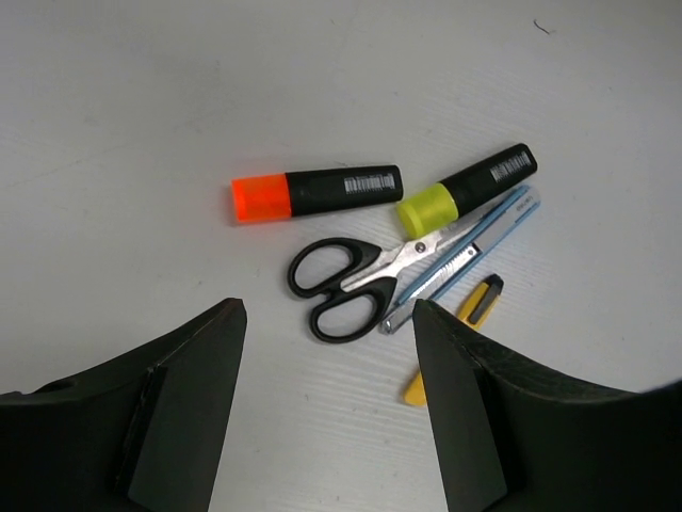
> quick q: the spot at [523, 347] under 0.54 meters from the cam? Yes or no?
Yes.
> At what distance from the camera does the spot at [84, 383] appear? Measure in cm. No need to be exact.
7 centimeters.
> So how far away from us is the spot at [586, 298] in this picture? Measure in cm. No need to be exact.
29 centimeters.
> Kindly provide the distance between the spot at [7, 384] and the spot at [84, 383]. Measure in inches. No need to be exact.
8 inches.
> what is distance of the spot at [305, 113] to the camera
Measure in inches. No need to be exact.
11 inches.
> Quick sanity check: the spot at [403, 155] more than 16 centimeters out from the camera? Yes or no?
Yes.
